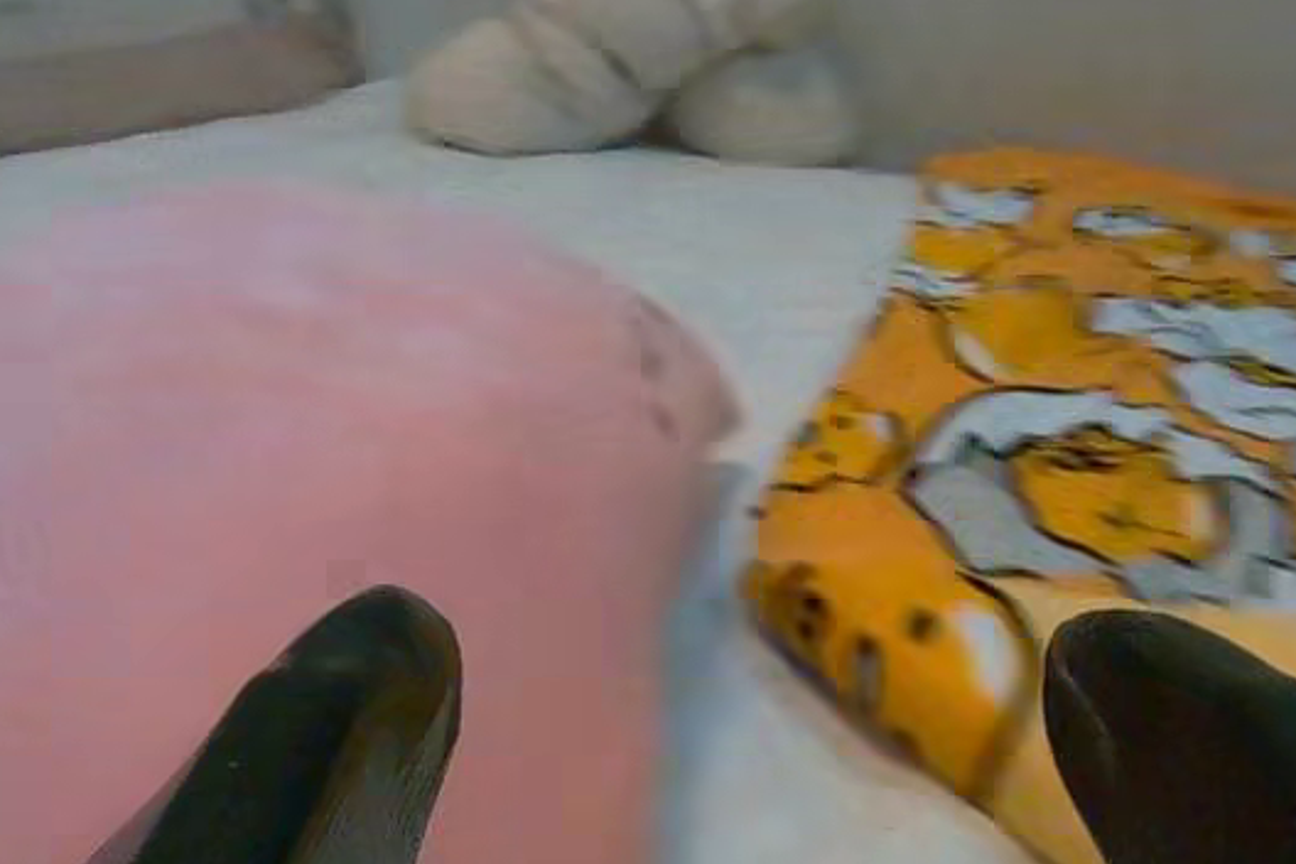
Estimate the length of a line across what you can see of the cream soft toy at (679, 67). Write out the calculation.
True span ≈ 43.2 cm
Opposite edges: (416, 67), (835, 67)
Apparent span = 835 - 416 = 419 px
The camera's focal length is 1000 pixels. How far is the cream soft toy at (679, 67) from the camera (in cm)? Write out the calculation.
Distance from the camera = focal length * true span / apparent span = 1000 * 43.2 / 419 = 103.1 cm
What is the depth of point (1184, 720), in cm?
8.2
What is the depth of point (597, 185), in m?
0.888
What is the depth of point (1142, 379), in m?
0.571
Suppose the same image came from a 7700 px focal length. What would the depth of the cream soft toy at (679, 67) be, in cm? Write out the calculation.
Distance from the camera = focal length * true span / apparent span = 7700 * 43.2 / 419 = 793.9 cm
